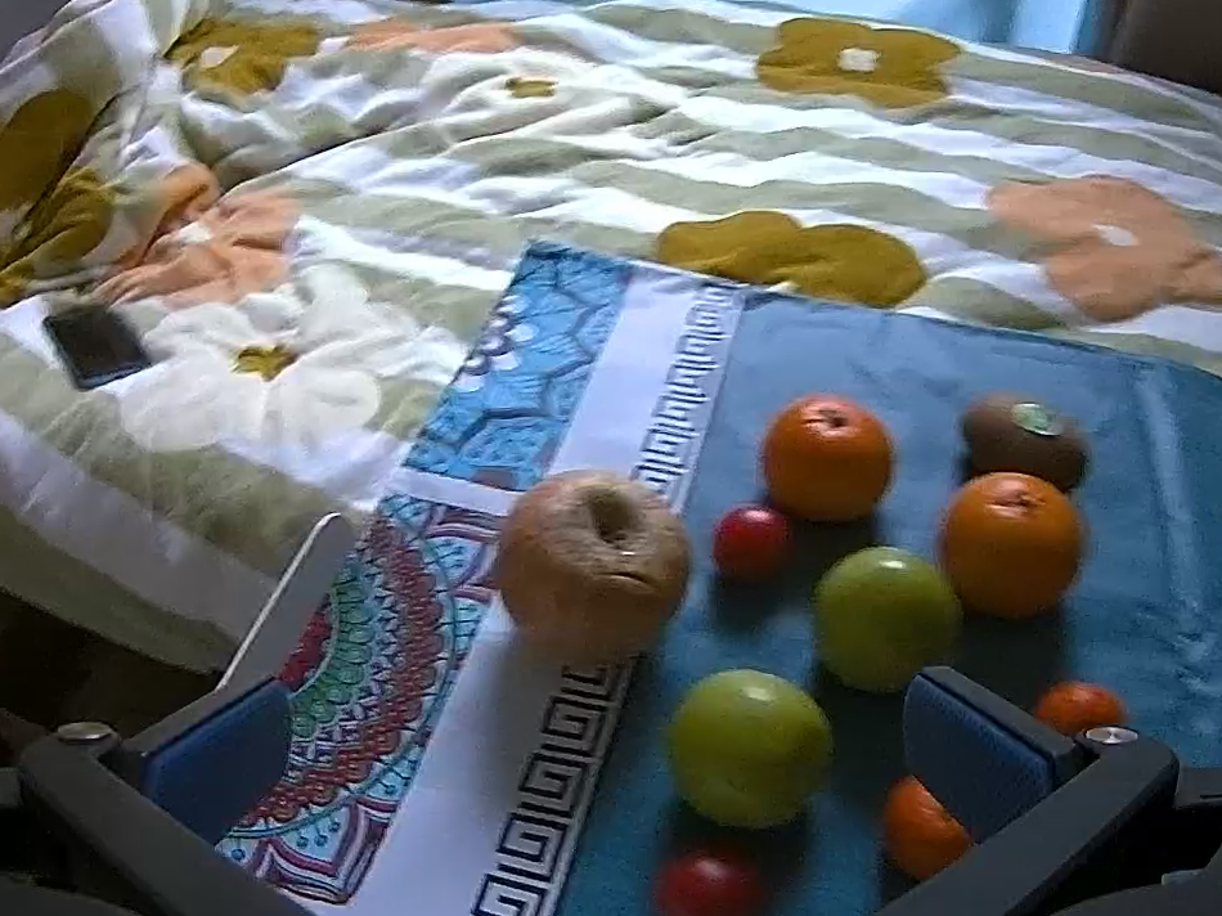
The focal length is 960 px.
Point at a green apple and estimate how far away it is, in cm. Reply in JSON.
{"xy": [745, 740], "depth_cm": 29.4}
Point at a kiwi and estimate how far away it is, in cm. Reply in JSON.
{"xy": [1010, 432], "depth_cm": 40.3}
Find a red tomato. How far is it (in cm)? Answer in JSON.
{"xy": [710, 890], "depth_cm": 28.0}
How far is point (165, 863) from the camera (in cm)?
7.1
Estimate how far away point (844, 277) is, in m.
0.86
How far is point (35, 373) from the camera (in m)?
0.79
